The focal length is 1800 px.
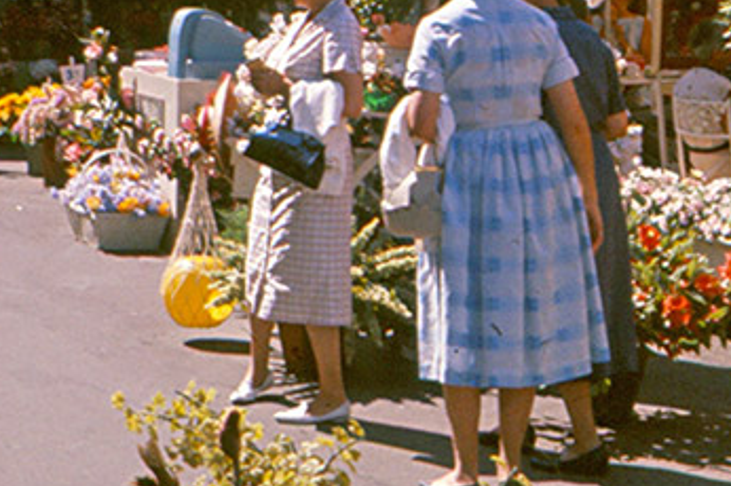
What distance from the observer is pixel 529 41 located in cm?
571

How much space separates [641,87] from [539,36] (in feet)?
24.2

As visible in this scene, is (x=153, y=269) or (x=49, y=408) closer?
(x=49, y=408)

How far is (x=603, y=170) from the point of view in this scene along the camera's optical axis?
21.3 feet

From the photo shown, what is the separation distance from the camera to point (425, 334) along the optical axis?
5.89m

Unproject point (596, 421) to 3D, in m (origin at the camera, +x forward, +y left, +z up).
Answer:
(7.05, -0.90, -0.70)

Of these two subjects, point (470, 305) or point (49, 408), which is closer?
point (470, 305)

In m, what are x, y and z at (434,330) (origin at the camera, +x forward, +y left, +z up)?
(5.84, -0.22, -0.28)

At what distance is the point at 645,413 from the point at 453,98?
83.4 inches

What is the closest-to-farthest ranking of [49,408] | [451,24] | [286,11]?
[451,24]
[49,408]
[286,11]

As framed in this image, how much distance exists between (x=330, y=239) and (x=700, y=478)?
1693mm

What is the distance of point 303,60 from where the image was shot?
6.94 m

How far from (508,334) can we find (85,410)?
7.33 feet

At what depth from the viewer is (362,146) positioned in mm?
9086

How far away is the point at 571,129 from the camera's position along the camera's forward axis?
19.1 feet

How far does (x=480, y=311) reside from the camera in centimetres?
575

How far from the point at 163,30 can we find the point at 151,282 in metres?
9.46

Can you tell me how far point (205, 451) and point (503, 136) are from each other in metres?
2.74

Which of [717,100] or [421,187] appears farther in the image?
[717,100]

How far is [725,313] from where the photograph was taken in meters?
7.16

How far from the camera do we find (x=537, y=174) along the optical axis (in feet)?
18.9

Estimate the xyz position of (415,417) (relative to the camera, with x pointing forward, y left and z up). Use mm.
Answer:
(7277, -200, -701)

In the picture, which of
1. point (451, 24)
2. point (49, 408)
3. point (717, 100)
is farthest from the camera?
point (717, 100)
